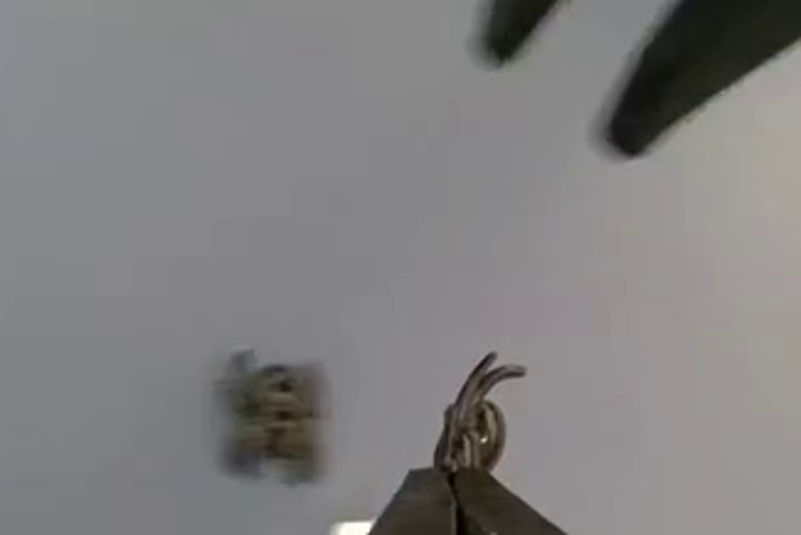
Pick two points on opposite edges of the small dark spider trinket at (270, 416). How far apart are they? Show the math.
Actual size ≈ 2.2 cm
Endpoints: (231, 414), (322, 419)
Size in the image = √((322 − 231)² + (419 − 414)²) = 91 px
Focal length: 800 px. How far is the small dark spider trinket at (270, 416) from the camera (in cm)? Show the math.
Depth = focal length × actual size ÷ size in the image = 800 × 2.2 ÷ 91 = 19.3 cm
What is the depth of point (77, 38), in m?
0.199
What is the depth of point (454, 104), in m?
0.249
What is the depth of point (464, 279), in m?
0.226
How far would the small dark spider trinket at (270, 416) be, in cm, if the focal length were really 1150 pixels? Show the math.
Depth = focal length × actual size ÷ size in the image = 1150 × 2.2 ÷ 91 = 27.8 cm
